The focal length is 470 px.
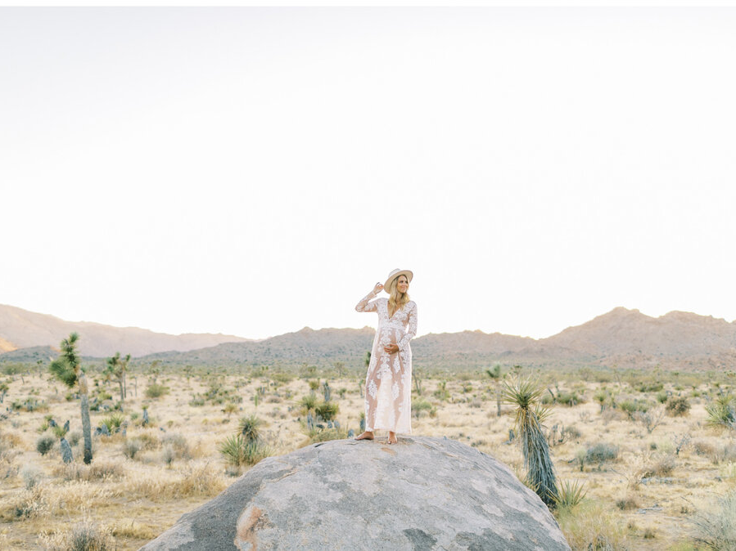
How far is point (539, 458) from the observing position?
951 cm

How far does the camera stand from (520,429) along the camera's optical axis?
31.8 ft

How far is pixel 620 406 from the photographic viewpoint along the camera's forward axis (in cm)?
2422

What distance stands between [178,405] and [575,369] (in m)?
54.8

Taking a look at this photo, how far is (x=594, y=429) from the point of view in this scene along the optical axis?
66.3 feet

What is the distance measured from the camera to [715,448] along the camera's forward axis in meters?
14.8

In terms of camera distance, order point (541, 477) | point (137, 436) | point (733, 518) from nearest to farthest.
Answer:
point (733, 518) → point (541, 477) → point (137, 436)

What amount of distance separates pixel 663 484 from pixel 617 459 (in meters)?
2.99

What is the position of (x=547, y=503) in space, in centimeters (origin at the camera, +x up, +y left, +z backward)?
(-454, -355, -940)

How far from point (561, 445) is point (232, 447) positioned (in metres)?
11.9

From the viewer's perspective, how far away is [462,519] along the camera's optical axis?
4.65 meters

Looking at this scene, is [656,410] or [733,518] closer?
[733,518]

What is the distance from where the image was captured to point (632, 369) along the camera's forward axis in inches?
2955

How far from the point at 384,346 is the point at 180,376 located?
5028 centimetres

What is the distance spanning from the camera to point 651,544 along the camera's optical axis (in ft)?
27.8

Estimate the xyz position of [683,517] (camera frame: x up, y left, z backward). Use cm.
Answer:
(-489, -634, -962)

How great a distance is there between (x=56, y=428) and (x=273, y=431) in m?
8.38

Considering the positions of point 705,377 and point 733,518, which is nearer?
point 733,518

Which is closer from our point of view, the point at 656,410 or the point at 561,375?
the point at 656,410

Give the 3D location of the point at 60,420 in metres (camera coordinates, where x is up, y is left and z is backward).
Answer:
(-7.15, 15.07, -22.49)

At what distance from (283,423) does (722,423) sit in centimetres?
1747

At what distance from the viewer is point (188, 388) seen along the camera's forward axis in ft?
127

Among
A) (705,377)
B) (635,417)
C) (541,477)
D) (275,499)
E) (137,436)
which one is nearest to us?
(275,499)
